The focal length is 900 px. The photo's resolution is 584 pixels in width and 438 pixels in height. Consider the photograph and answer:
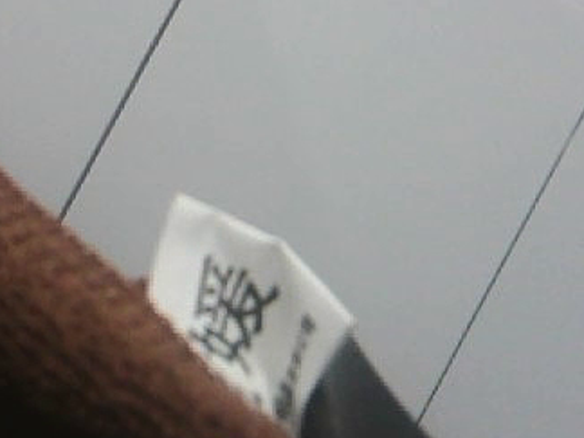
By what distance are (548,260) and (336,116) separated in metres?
0.221

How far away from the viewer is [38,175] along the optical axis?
803 mm

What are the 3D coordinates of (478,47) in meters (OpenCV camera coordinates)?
(0.160, -0.147, 0.766)

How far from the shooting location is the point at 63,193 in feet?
2.651

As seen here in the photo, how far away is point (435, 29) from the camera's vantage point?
30.06 inches

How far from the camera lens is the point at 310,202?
0.812 metres

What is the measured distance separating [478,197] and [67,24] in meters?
0.388

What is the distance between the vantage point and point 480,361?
813mm

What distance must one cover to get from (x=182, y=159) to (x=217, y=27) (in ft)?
0.410

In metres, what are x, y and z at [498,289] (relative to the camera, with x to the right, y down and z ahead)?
(0.179, 0.060, 0.798)

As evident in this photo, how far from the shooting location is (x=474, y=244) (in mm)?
800

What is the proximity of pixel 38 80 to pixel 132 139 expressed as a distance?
9.7 centimetres

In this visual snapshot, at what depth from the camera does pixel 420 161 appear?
0.796 metres

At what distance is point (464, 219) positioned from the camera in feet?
2.622

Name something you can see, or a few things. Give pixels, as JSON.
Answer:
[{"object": "white care label", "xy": [246, 316]}]
